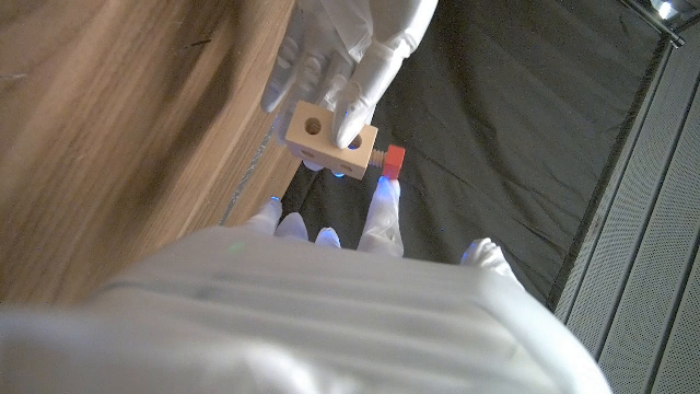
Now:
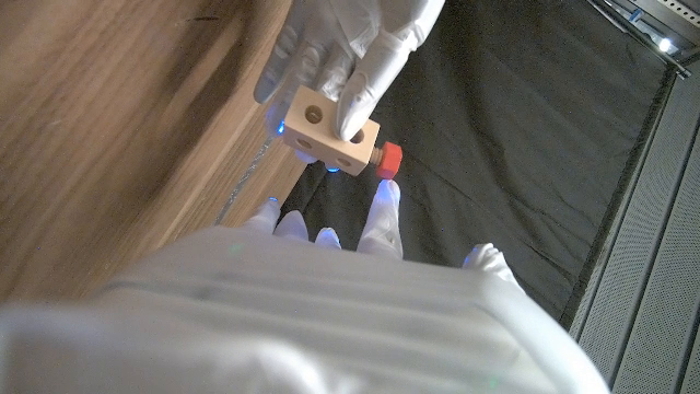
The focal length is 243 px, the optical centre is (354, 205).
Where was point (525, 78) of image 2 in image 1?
[517, 56]
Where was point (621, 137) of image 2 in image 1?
[612, 111]
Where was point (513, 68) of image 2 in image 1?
[505, 46]
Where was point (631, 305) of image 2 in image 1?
[622, 273]
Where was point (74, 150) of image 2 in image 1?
[97, 178]
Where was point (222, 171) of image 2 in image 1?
[224, 176]
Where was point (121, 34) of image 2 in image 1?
[129, 72]
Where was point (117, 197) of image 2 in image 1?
[134, 213]
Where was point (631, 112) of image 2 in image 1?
[623, 85]
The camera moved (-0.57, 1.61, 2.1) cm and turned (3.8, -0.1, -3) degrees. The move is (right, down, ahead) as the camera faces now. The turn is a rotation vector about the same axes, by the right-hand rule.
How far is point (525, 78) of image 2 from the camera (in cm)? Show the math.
In image 1: (517, 56)
Lens distortion: small, but non-square pixels can throw off triangulation
Depth by eye ≈ 73.8 cm
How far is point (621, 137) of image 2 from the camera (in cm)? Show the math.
In image 1: (612, 111)
Lens distortion: small, but non-square pixels can throw off triangulation
Depth by eye ≈ 74.3 cm
